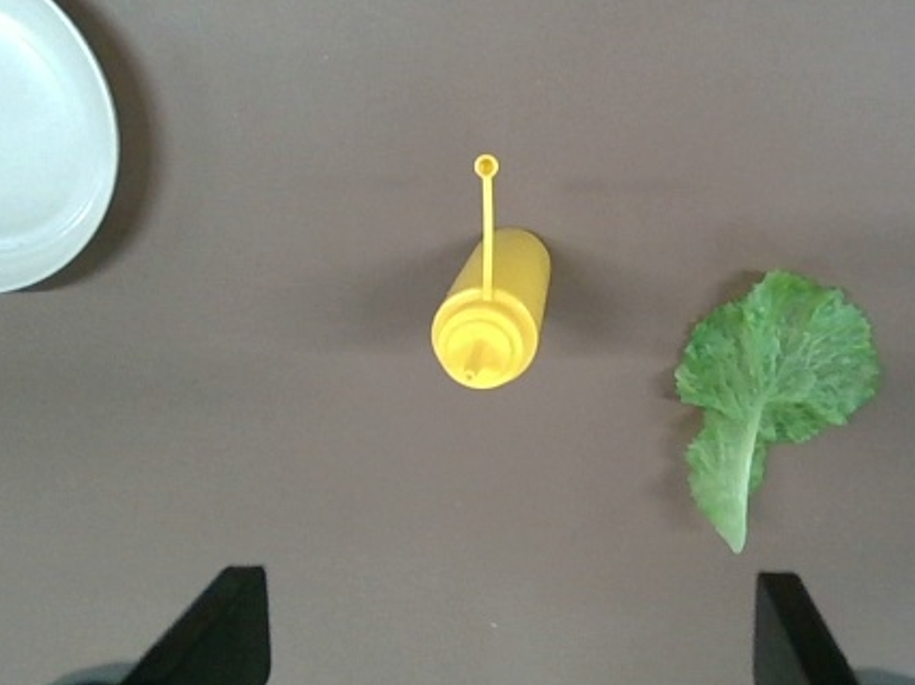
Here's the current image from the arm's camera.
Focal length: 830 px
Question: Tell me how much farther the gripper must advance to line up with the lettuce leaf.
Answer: Approx. 33.6 cm.

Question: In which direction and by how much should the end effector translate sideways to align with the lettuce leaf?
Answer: Right by 13.8 cm.

